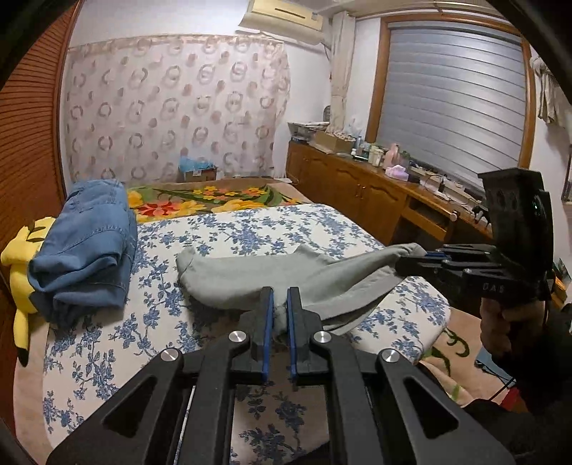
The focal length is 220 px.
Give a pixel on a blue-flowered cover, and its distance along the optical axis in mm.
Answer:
(250, 229), 407 mm

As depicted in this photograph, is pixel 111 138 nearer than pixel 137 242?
No

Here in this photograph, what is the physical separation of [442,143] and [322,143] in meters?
0.932

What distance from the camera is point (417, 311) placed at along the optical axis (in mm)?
277

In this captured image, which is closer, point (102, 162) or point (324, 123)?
point (102, 162)

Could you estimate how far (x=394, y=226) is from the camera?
1.160m

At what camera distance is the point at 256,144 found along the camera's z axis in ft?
5.926

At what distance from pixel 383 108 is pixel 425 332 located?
181.3 centimetres

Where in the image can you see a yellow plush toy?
(25, 250)

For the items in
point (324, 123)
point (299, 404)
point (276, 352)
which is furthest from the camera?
point (324, 123)

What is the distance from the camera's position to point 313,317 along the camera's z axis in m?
0.092

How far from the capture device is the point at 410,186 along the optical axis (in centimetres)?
113.6

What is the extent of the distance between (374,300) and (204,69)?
74.21 inches

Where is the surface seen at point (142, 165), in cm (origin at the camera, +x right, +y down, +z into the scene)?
(-110.7, -59.7, 144.2)

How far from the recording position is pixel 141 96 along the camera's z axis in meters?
1.153

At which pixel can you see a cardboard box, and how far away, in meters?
[197,172], 1.516 meters

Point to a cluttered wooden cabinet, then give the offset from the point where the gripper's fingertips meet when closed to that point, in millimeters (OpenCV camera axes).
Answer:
(358, 186), offset (501, -386, 1218)

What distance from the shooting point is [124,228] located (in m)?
0.236

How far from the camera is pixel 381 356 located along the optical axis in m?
0.062

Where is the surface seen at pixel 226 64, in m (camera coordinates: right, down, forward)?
(-0.433, -1.401, 1.302)

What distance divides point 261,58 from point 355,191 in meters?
1.362
